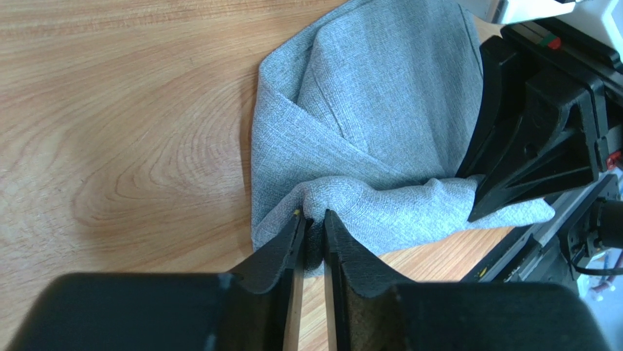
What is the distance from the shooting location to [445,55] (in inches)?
9.31

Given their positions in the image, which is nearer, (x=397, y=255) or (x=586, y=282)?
(x=397, y=255)

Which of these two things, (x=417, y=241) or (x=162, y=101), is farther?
(x=417, y=241)

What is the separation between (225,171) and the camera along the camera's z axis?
15.4 centimetres

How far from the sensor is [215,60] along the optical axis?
0.493 ft

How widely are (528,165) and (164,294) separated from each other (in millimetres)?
198

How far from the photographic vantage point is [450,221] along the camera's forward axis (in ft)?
0.634

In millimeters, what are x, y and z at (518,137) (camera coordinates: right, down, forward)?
(113, -23, 175)

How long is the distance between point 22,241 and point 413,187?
181 mm

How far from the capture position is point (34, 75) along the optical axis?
0.114 m

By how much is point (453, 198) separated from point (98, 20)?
0.654ft

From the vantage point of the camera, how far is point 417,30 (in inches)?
8.74

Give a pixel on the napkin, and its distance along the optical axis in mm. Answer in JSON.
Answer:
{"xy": [388, 102], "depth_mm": 210}

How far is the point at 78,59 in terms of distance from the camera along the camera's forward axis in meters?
0.121

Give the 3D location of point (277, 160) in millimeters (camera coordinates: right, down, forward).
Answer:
(-20, -9, 163)

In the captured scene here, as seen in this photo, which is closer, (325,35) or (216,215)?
(216,215)

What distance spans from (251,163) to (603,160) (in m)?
0.196

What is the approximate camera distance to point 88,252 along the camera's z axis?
12.4 cm
